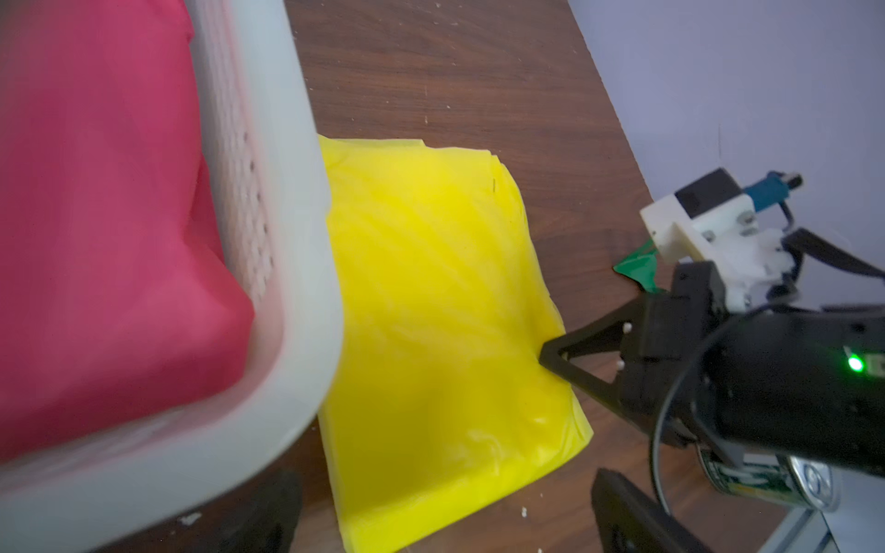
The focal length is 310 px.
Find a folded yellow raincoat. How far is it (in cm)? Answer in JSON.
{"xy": [430, 311], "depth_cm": 19.4}
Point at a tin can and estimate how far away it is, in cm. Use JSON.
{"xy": [766, 479], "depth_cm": 22.3}
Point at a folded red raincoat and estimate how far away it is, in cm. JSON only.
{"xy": [105, 216], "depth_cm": 9.1}
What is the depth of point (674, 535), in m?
0.064
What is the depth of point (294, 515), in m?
0.089
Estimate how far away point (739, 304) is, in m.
0.140
